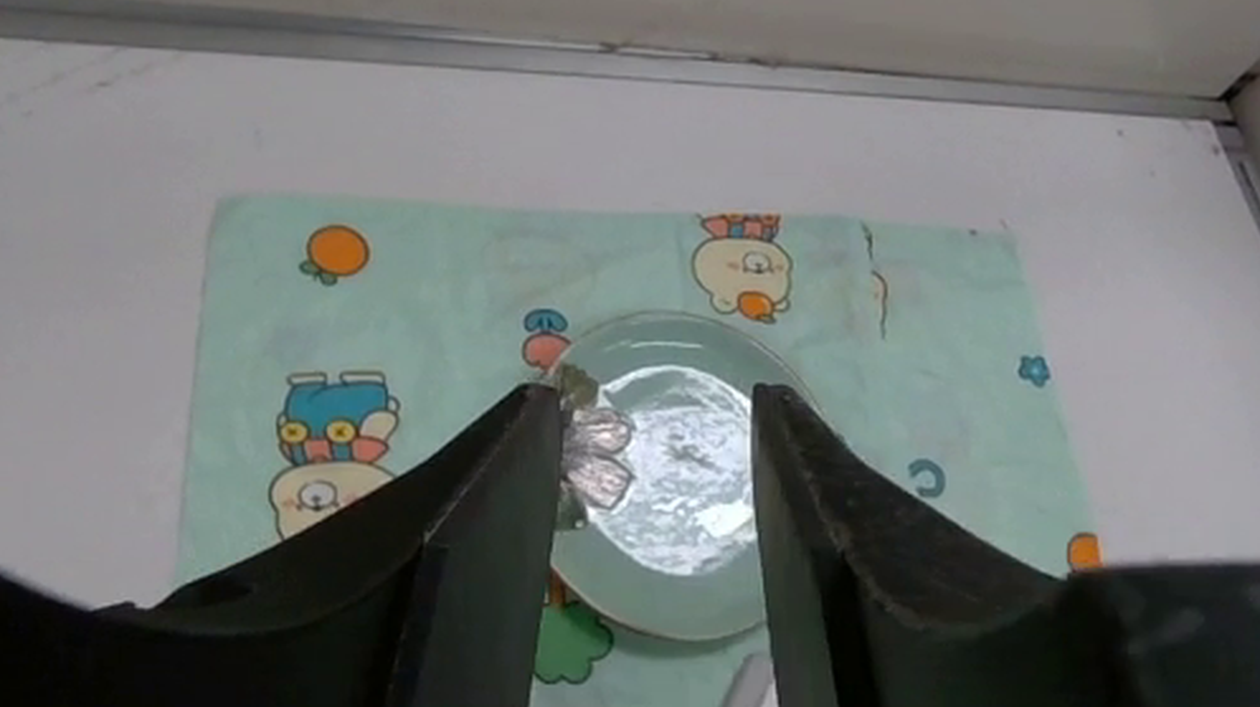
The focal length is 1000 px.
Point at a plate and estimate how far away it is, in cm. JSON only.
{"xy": [668, 563], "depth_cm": 57.6}
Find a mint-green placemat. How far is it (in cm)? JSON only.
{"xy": [368, 323], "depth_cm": 59.2}
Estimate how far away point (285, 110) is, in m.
0.64
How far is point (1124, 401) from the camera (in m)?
0.73
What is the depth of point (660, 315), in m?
0.64
